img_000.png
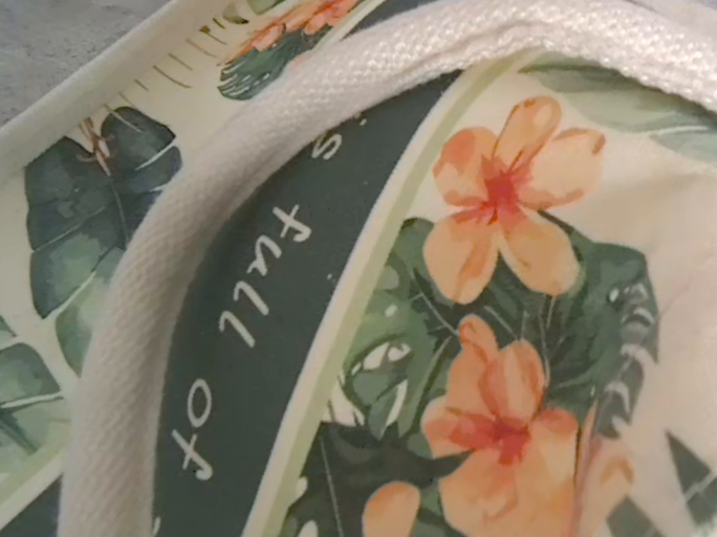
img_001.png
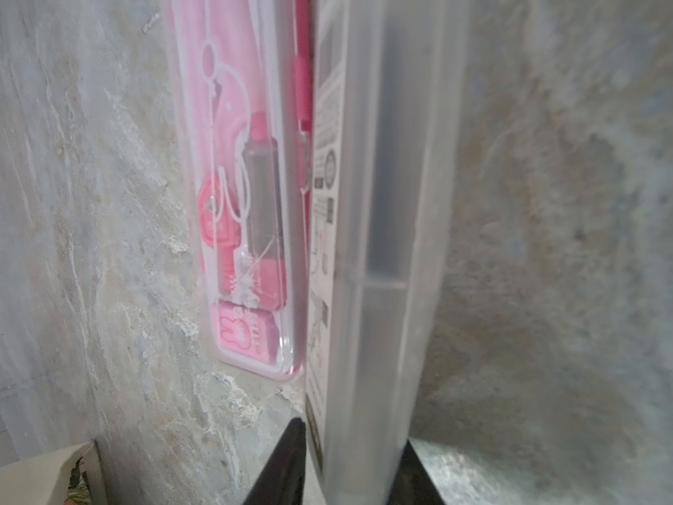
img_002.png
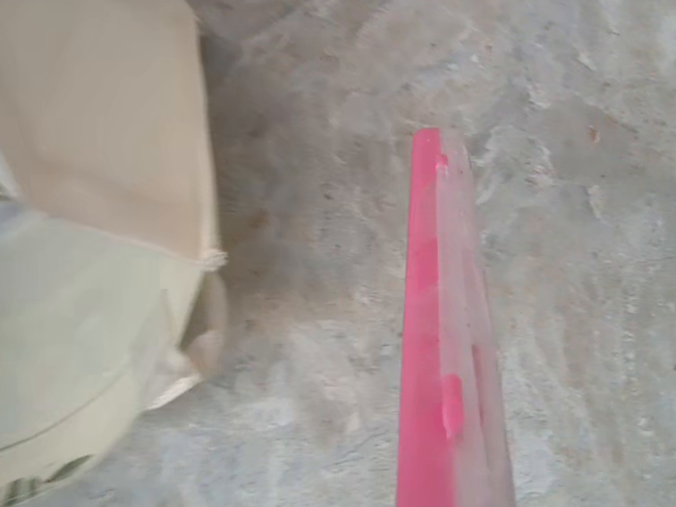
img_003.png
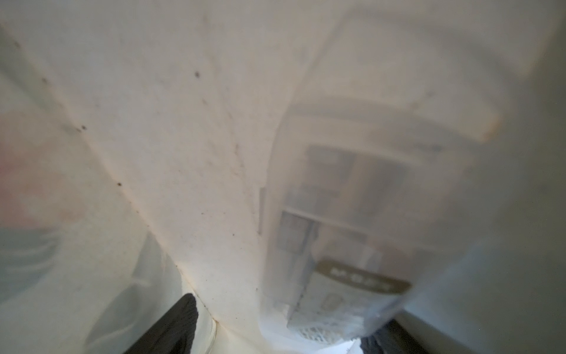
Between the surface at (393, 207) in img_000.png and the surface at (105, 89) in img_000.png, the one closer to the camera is the surface at (393, 207) in img_000.png.
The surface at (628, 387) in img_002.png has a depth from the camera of twelve inches.
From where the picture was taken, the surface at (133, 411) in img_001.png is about eight inches away.
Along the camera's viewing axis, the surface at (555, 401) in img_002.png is thirteen inches out.
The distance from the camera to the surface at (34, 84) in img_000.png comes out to fourteen inches.
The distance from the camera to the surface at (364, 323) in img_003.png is three inches.
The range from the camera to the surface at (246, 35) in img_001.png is three inches.
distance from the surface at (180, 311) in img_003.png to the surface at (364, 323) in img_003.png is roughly three inches
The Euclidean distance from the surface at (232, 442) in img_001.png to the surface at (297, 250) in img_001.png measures five inches.
